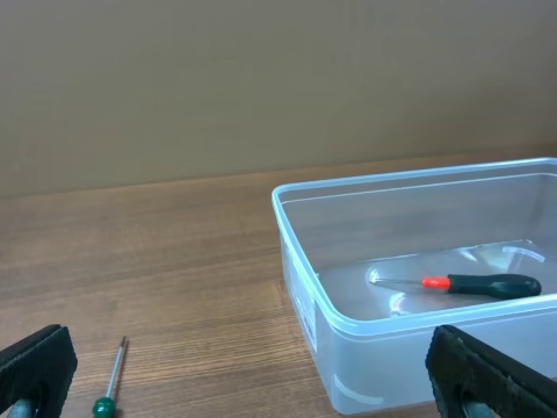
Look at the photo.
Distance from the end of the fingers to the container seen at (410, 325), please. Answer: 134 millimeters
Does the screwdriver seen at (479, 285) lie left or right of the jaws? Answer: Right
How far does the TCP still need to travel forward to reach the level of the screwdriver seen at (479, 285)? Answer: 207 millimeters
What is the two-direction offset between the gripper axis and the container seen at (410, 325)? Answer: 83 millimeters to the right, 69 millimeters down
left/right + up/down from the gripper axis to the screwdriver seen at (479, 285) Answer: 207 millimeters to the right, 140 millimeters down
